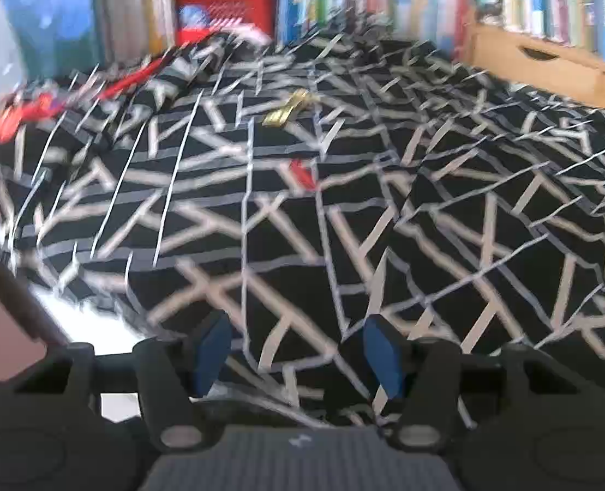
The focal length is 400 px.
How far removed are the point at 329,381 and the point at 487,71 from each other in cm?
55.4

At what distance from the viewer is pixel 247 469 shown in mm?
51

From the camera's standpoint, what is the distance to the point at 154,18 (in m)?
0.686

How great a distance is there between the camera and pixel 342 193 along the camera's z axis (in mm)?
405

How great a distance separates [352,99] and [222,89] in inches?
8.17

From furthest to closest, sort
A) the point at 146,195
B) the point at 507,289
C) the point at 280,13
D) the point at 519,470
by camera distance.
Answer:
the point at 280,13 > the point at 146,195 > the point at 507,289 > the point at 519,470

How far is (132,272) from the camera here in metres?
0.341

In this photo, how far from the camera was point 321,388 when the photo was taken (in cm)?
29.9

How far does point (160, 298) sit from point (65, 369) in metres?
0.261

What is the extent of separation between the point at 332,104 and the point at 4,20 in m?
0.621

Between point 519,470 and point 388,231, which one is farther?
point 388,231

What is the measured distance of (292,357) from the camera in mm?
293

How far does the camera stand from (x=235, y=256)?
0.350 m

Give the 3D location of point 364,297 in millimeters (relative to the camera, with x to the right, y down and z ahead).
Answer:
(48, 41, 315)

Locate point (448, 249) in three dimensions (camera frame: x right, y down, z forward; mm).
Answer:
(130, 4, 349)

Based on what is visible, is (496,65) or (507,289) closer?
(507,289)

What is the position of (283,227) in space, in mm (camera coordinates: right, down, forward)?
(-17, -16, 373)

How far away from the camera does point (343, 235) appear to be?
14.36 inches

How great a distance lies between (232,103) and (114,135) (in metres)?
0.176

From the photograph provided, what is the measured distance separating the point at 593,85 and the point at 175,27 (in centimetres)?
82.7

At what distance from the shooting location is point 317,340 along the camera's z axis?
11.43 inches

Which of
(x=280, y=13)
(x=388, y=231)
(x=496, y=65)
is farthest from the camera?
(x=280, y=13)

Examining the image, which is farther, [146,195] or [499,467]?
[146,195]
